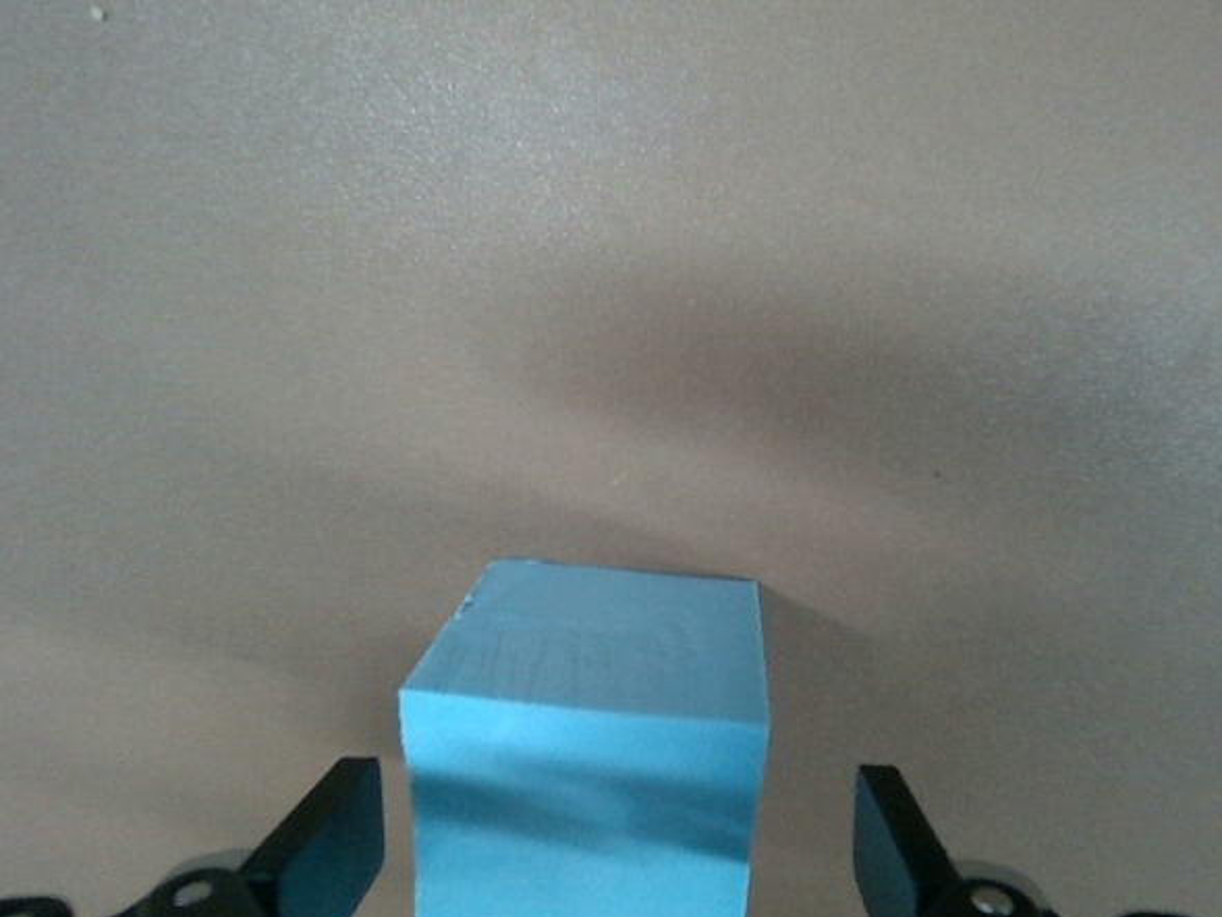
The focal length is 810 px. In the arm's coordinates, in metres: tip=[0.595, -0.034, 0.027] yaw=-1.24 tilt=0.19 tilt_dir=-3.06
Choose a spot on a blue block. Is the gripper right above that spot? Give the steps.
Blue block: pixel (592, 812)
Where the gripper would land: (619, 810)
Gap right in the image ≈ -0.001 m
Gap up in the image ≈ 0.022 m
Image right, in the arm's axes = (cos(yaw), sin(yaw)) = (cos(-1.24), sin(-1.24)) = (0.325, -0.946)
Image up, in the arm's axes = (-sin(yaw), cos(yaw)) = (0.946, 0.325)
Move = gap right * image right + gap up * image up = -0.001 * (0.325, -0.946) + 0.022 * (0.946, 0.325) = (0.020, 0.008) m
Target = tip + move = (0.595, -0.034) + (0.020, 0.008) = (0.615, -0.026) m
Length of the move = sqrt(0.020^2 + 0.008^2) = 0.022 m
Lined up (within 0.02 m)? 0.022 >= 0.02, so no
